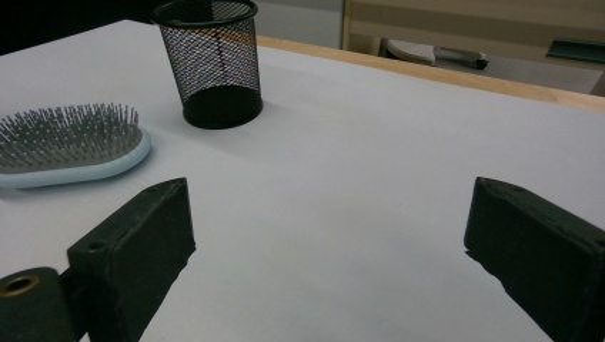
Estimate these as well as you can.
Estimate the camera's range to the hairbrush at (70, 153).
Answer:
Depth: 23.6 cm.
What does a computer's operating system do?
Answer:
It manages the computer's hardware and lets other programs run on it.
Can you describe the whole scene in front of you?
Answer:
I see a white tabletop with a light wooden edge, and the dark jaws of my gripper reach in from both sides. A light blue brush with grey bristles lies at the left, and a black mesh cup stands behind it. Beyond the table there is some tan furniture in the background.
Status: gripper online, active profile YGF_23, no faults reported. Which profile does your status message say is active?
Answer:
YGF_23
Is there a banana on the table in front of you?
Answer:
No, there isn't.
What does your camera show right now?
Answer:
It shows a brush and a black mesh holder on a white table, with my dark gripper jaws open in the foreground.
